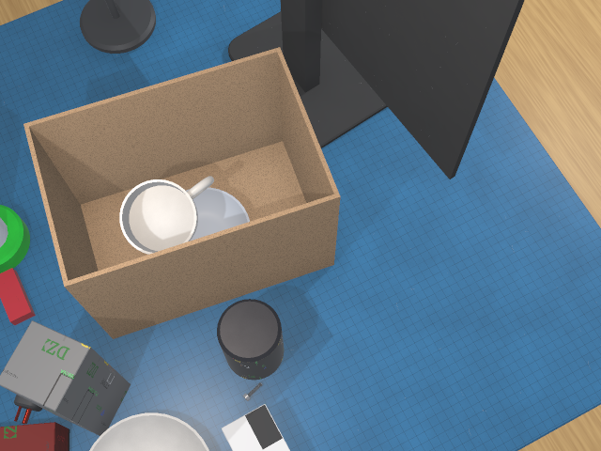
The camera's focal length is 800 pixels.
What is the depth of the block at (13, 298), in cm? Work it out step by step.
Actual span: about 7.0 cm
Opposite edges: (3, 272), (23, 321)
Span in pixels = sqrt((23 - 3)^2 + (321 - 272)^2) = 53 px
Depth = focal length * actual span / span in pixels = 800 * 7.0 / 53 = 105.7 cm
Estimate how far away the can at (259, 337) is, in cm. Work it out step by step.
Actual span: about 7.0 cm
Opposite edges: (220, 347), (281, 332)
Span in pixels = sqrt((281 - 220)^2 + (347 - 332)^2) = 63 px
Depth = focal length * actual span / span in pixels = 800 * 7.0 / 63 = 88.9 cm
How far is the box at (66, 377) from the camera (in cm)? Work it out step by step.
Actual span: about 7.2 cm
Opposite edges: (49, 410), (84, 344)
Span in pixels = sqrt((84 - 49)^2 + (410 - 344)^2) = 75 px
Depth = focal length * actual span / span in pixels = 800 * 7.2 / 75 = 76.8 cm
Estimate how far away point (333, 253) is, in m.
1.011
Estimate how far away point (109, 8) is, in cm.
116.6
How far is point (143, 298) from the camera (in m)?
0.923
